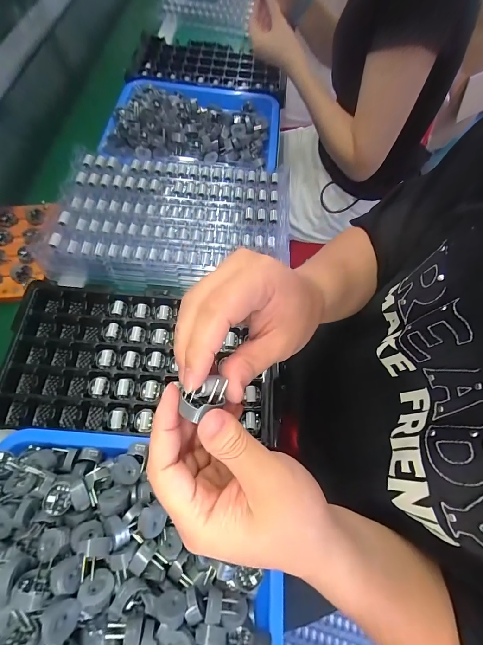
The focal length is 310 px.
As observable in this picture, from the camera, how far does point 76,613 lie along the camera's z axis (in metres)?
0.26

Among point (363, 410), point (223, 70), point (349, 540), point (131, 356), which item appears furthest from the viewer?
point (223, 70)

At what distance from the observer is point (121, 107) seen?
0.58 metres

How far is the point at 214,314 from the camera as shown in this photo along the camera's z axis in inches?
6.82

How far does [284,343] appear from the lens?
0.21m

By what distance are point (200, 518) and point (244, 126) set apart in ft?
2.13

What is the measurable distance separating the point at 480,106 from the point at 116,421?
2.15m

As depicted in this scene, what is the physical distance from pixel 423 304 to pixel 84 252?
43.8 cm

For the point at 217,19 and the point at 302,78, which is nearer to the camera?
the point at 302,78

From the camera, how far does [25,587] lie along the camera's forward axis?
0.26 m

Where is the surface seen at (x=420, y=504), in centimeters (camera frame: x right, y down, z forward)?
(14.2, 14.4, 24.5)

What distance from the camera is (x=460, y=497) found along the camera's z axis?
0.22 m

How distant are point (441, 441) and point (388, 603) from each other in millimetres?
123

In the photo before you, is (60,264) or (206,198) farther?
(206,198)

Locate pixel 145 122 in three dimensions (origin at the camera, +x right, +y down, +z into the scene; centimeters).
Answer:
(-17.3, -36.0, 55.6)

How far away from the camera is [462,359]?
0.25m

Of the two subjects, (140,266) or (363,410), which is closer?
(363,410)

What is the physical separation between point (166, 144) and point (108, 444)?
1.661 feet

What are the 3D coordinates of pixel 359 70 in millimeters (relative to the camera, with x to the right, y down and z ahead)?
(245, -524, 640)

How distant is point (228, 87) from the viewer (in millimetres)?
706

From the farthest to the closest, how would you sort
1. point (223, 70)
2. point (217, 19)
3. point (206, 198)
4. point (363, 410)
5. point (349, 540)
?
1. point (217, 19)
2. point (223, 70)
3. point (206, 198)
4. point (363, 410)
5. point (349, 540)

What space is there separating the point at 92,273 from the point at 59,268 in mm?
52

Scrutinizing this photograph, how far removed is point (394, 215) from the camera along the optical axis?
0.36 metres
